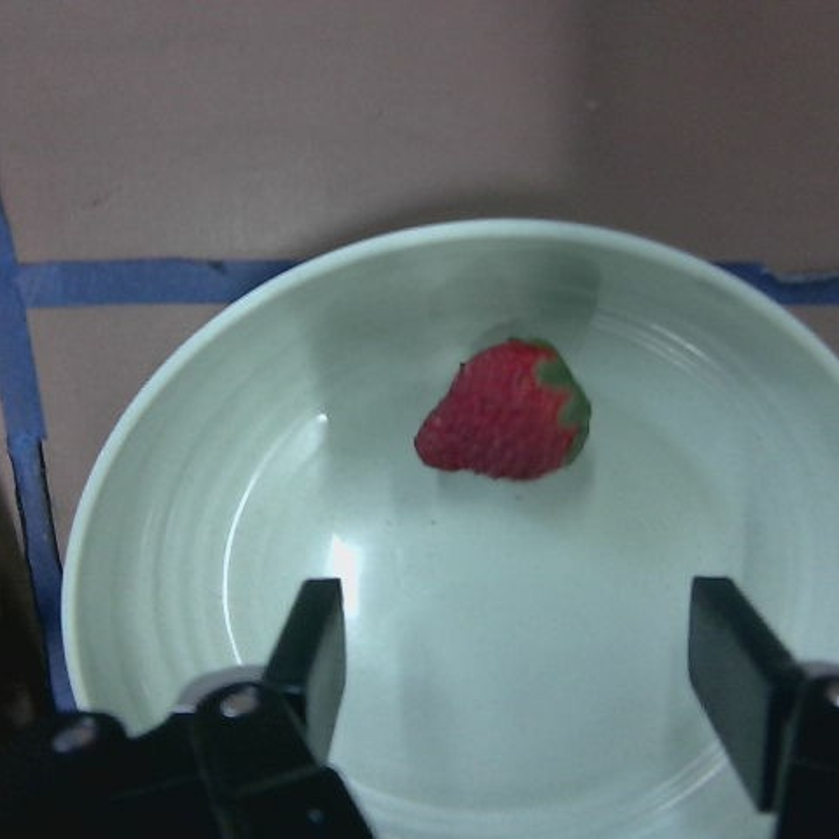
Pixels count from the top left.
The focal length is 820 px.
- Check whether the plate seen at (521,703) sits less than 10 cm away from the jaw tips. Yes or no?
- Yes.
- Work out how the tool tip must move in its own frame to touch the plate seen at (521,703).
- Right 0.4 cm, down 4.8 cm, forward 4.7 cm.
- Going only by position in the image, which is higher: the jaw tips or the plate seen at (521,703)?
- The jaw tips.
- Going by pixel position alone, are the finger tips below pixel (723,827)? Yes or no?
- No.
